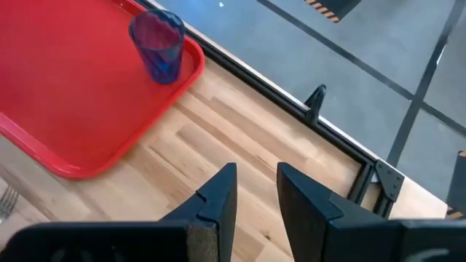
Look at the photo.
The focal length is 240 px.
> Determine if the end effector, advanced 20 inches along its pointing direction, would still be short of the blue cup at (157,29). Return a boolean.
false
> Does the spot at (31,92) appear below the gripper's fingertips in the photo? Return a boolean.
False.
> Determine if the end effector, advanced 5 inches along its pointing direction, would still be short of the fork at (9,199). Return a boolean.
true
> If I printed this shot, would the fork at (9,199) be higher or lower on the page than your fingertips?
In the shot, the fork at (9,199) appears lower than the fingertips.
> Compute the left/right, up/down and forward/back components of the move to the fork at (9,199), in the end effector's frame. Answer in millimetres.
The hand-frame displacement from the fingertips to the fork at (9,199) is 362 millimetres left, 168 millimetres down and 203 millimetres forward.
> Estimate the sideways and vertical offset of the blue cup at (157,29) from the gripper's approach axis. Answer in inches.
It's 6.2 inches left and 3.1 inches up in the gripper's frame.
